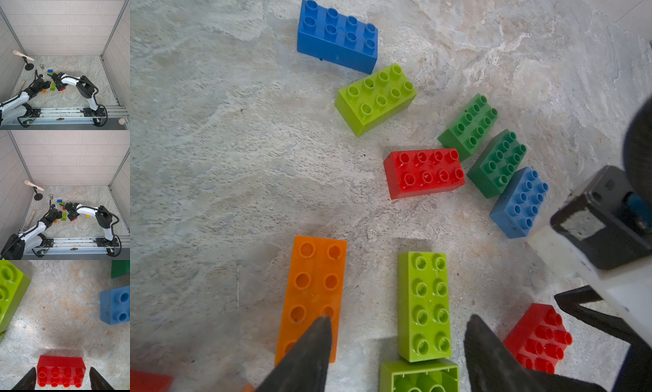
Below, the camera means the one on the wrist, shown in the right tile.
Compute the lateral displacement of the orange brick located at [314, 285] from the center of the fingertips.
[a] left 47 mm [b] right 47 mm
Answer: a
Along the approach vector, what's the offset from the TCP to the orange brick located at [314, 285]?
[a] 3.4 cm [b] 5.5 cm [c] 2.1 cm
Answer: a
